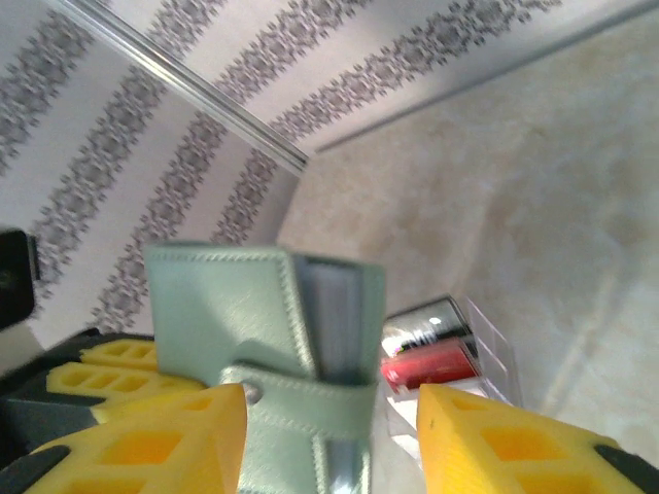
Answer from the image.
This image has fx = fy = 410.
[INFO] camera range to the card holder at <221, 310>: 13.7 centimetres
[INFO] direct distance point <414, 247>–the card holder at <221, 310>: 39.8 centimetres
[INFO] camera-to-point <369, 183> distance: 65.3 centimetres
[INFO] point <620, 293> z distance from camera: 31.0 centimetres
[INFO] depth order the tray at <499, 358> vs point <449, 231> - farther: point <449, 231>
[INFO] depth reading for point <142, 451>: 7.2 centimetres
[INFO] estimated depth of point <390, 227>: 56.0 centimetres
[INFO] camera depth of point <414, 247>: 50.8 centimetres
